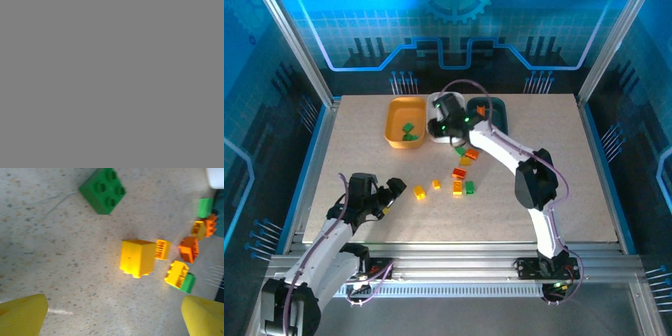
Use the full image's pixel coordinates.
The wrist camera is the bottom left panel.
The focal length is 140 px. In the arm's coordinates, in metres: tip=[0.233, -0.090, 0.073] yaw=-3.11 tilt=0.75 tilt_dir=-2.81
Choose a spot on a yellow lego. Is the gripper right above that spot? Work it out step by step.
Yellow lego: at (137, 257)
Spot straight below the gripper: (72, 272)
Offset right in the picture: about 0.067 m
Offset up in the picture: about 0.010 m
Picture right, in the arm's axes = (cos(yaw), sin(yaw)) = (cos(-3.11), sin(-3.11)) = (-1.000, -0.032)
Picture up, in the arm's axes = (-sin(yaw), cos(yaw)) = (0.032, -1.000)
Move = offset right * picture right + offset up * picture up = 0.067 * (-1.000, -0.032) + 0.010 * (0.032, -1.000) = (-0.067, -0.012) m
Goal = tip + move = (0.233, -0.090) + (-0.067, -0.012) = (0.166, -0.102) m
Distance to move = sqrt((-0.067)^2 + (-0.012)^2) = 0.068 m
Lined up (within 0.02 m)? 0.068 >= 0.02, so no
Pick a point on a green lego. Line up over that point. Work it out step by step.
Green lego: at (102, 189)
Spot straight below the gripper: (72, 272)
Offset right in the picture: about 0.023 m
Offset up in the picture: about 0.078 m
Picture right, in the arm's axes = (cos(yaw), sin(yaw)) = (cos(-3.11), sin(-3.11)) = (-1.000, -0.032)
Picture up, in the arm's axes = (-sin(yaw), cos(yaw)) = (0.032, -1.000)
Move = offset right * picture right + offset up * picture up = 0.023 * (-1.000, -0.032) + 0.078 * (0.032, -1.000) = (-0.021, -0.079) m
Goal = tip + move = (0.233, -0.090) + (-0.021, -0.079) = (0.212, -0.169) m
Distance to move = sqrt((-0.021)^2 + (-0.079)^2) = 0.082 m
Lined up already (within 0.02 m)? 0.082 >= 0.02, so no
